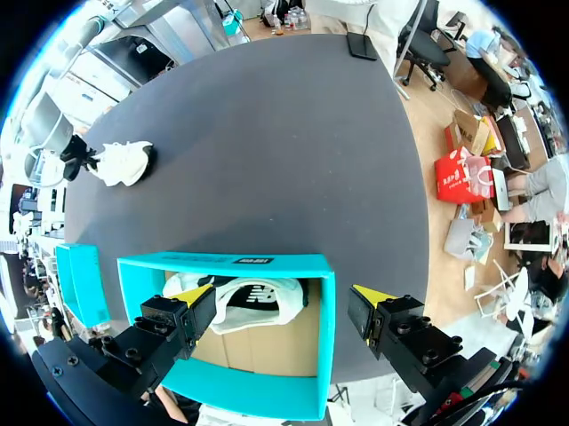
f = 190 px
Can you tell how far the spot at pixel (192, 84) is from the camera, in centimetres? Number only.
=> 41.0
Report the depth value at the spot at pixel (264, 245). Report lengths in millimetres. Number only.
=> 349
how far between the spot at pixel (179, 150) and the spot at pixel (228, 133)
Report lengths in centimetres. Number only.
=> 13.9
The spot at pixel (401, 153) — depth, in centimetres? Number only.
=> 32.3
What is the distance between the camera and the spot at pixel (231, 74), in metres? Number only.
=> 0.392
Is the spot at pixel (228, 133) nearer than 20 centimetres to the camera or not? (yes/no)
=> No
